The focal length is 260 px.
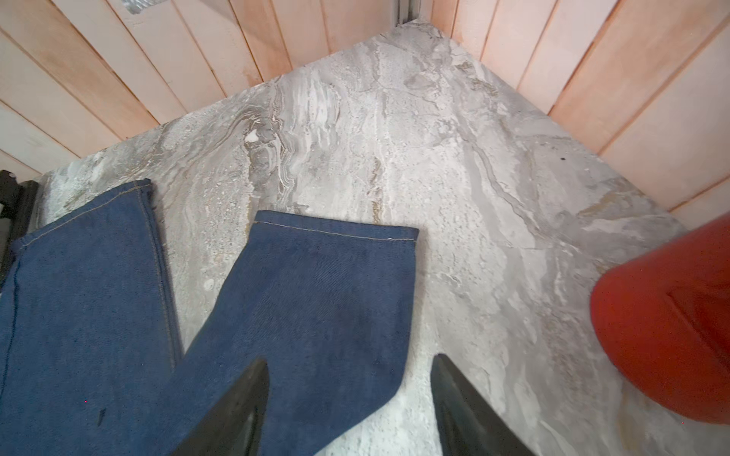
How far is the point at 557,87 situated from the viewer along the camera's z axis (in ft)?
0.887

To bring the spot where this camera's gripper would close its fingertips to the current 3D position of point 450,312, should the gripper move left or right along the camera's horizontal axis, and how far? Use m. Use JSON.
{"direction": "right", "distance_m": 0.080}

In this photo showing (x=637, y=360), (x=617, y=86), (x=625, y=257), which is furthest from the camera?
(x=617, y=86)

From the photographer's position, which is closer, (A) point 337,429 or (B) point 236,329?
(A) point 337,429

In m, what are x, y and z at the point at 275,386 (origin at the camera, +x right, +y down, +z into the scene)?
(-0.052, 0.111, 0.186)

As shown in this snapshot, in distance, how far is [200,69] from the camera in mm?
398

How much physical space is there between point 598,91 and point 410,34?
0.247 m

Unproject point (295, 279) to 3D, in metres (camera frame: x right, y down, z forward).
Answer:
(-0.046, 0.046, 0.225)

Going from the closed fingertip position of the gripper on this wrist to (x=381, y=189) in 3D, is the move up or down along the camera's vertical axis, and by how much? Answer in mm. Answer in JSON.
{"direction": "up", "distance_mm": 83}

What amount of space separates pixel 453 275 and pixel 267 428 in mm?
169

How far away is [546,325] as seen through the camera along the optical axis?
0.181m

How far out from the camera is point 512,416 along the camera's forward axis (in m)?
0.161

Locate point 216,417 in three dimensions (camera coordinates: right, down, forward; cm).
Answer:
(-3.3, 4.7, 6.5)

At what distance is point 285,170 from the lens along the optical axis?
0.290 meters

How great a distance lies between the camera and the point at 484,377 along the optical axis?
0.567 ft

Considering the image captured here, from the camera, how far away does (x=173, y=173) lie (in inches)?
12.46

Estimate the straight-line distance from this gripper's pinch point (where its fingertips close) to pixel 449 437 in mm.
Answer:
38

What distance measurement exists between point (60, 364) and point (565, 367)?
0.399m

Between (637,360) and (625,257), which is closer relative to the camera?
(637,360)

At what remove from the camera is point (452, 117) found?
0.288 metres

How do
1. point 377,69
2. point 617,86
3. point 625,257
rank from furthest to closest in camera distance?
point 377,69
point 617,86
point 625,257

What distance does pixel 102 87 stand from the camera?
1.208ft

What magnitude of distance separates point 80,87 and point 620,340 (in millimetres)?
630

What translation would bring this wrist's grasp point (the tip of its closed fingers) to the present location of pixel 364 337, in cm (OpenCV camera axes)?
(1.4, 3.1, 9.9)

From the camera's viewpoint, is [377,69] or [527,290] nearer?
[527,290]

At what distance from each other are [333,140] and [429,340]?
0.219 meters

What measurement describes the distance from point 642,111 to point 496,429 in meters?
0.297
